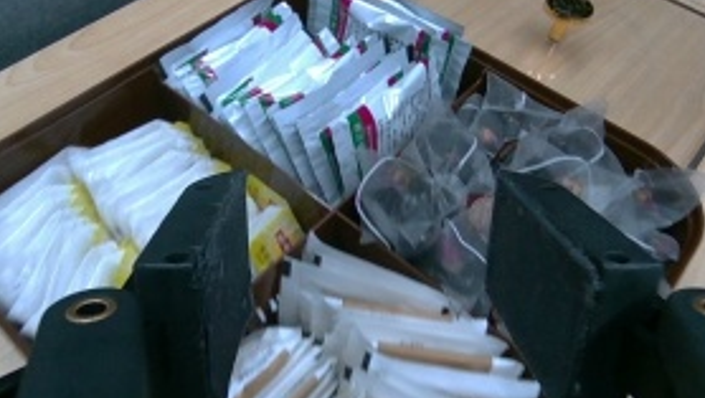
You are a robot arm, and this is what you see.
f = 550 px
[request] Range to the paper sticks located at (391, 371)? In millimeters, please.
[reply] 199
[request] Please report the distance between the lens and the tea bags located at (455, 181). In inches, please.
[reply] 9.7
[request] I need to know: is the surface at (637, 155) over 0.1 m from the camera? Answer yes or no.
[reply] Yes.
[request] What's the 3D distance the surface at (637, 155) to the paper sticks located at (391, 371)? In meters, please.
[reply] 0.161
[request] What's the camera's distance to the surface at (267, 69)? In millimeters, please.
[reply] 292
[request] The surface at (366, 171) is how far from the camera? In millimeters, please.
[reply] 253
